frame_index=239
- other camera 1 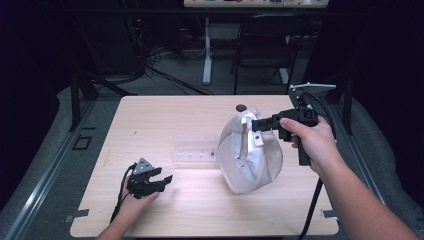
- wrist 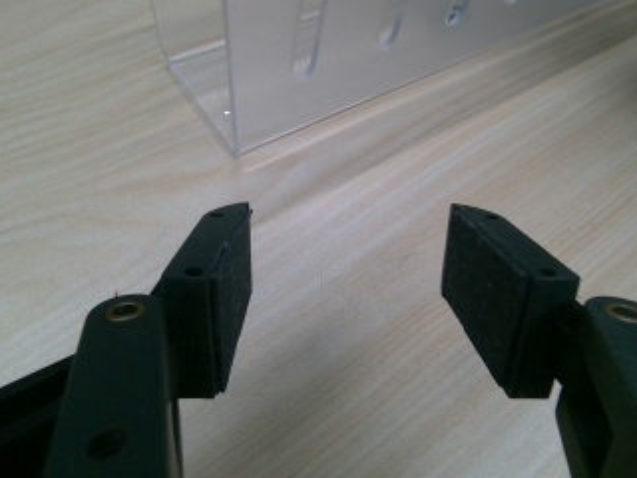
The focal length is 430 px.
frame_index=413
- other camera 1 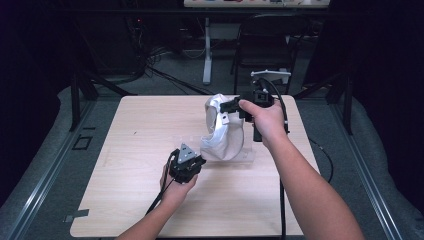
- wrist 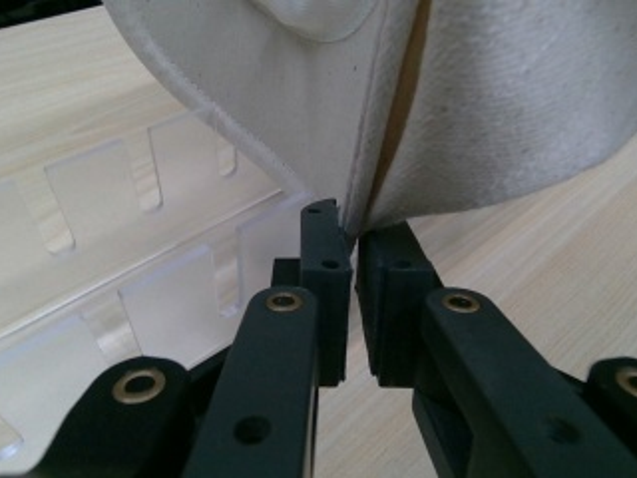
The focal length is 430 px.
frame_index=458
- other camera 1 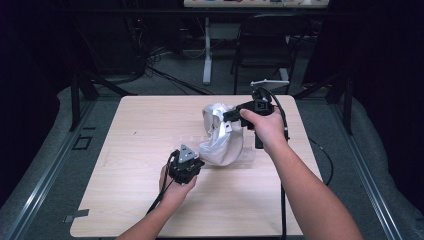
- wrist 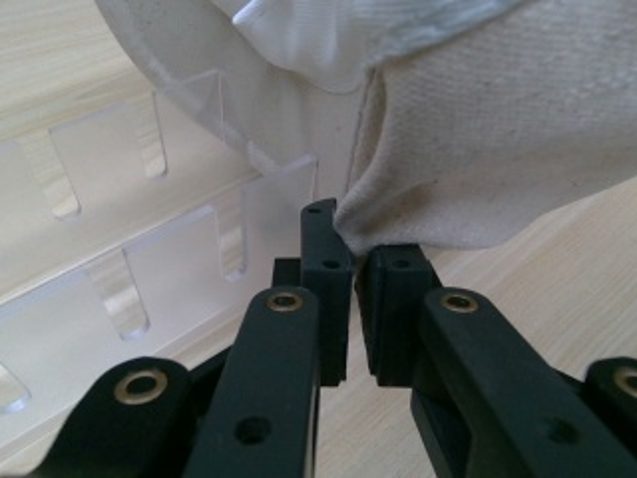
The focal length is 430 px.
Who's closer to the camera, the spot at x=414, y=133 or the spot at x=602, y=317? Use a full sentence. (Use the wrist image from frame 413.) Of the spot at x=602, y=317 and the spot at x=414, y=133, the one nearer the lens is the spot at x=414, y=133.
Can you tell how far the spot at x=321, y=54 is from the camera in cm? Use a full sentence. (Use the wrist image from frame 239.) The picture puts the spot at x=321, y=54 at a depth of 15.4 cm.
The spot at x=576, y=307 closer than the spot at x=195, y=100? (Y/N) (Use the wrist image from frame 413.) N
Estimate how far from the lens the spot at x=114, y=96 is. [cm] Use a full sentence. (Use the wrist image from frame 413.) The estimated depth of the spot at x=114, y=96 from the camera is 29.4 cm.
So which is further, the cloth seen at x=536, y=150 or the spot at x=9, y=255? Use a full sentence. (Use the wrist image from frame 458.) Out of the cloth seen at x=536, y=150 and the spot at x=9, y=255, the one further from the camera is the spot at x=9, y=255.
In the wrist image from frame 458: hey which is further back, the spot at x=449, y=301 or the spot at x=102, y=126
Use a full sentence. When the spot at x=449, y=301 and the spot at x=102, y=126 are compared by camera distance, the farther is the spot at x=102, y=126.
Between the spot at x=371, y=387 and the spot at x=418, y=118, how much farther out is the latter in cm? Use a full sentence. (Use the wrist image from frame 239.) Relative to the camera, the spot at x=418, y=118 is deeper than the spot at x=371, y=387 by 6.4 cm.
